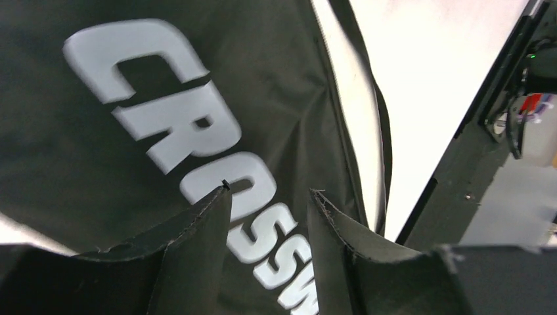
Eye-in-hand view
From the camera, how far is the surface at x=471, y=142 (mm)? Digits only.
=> 365
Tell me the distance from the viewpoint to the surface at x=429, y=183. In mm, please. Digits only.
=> 354
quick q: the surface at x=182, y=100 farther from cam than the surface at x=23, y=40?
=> yes
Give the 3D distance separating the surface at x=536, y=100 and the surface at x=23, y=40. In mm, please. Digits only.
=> 562
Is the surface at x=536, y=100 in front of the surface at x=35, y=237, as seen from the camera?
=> no
